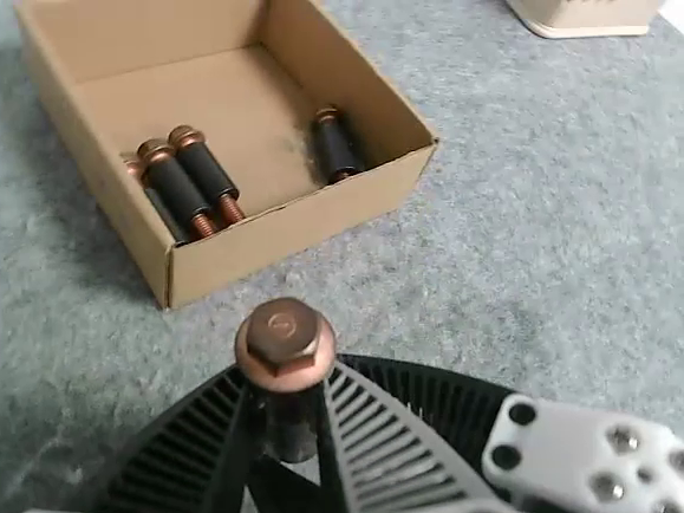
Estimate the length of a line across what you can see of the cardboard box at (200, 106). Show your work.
Physical size ≈ 15.8 cm
Opposite edges: (76, 163), (349, 39)
Size in the image = √((349 − 76)² + (163 − 39)²) = 300 px
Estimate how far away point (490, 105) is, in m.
0.379
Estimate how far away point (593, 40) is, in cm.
46.6
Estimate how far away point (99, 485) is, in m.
0.085
